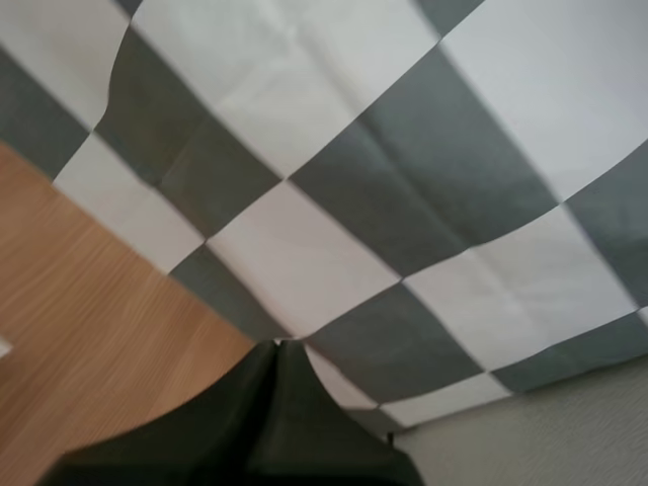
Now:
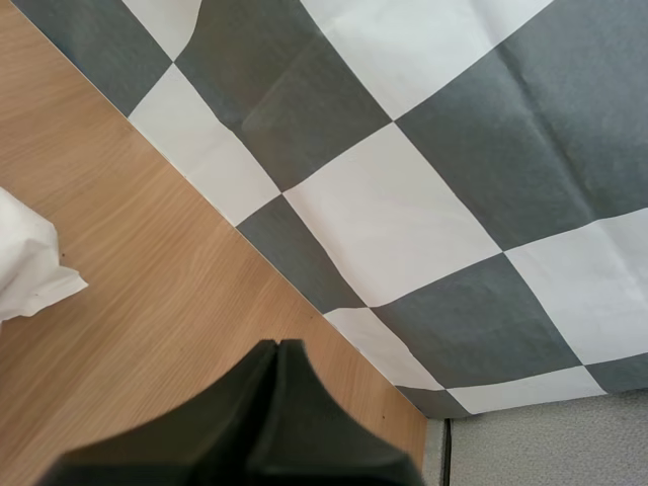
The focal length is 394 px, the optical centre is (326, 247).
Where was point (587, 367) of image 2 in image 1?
[490, 373]
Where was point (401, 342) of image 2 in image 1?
[332, 367]
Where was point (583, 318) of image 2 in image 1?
[478, 331]
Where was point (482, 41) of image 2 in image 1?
[344, 114]
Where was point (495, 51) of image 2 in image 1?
[357, 121]
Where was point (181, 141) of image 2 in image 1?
[107, 200]
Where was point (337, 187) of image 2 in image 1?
[250, 235]
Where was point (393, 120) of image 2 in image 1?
[285, 178]
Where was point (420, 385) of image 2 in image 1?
[359, 403]
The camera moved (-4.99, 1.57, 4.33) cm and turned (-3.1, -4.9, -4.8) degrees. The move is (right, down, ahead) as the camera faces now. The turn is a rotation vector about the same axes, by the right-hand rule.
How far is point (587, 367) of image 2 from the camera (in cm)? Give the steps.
Match in image 1: (490, 373)
Lens distortion: small
Without the rotation = (490, 373) rotated by (3.1, 4.9, 4.8) degrees = (517, 369)
Shift in x = 517 - 587 = -70 px
Pixels from centre = 517 - 326 = 191 px
Depth = (focal length × move right - pixels from centre × move ahead) / shift = (394 × (-4.99) - 191 × 4.33) / (-70) = (-1966.06 - 827.03) / (-70) = -2793.09 / (-70) = 39.9 cm
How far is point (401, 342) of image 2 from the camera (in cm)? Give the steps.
Match in image 1: (332, 367)
Lens distortion: small
Without the rotation = (332, 367) rotated by (3.1, 4.9, 4.8) degrees = (356, 346)
Shift in x = 356 - 401 = -45 px
Pixels from centre = 356 - 326 = 30 px
Depth = (focal length × move right - pixels from centre × move ahead) / shift = (394 × (-4.99) - 30 × 4.33) / (-45) = (-1966.06 - 129.9) / (-45) = -2095.96 / (-45) = 46.6 cm
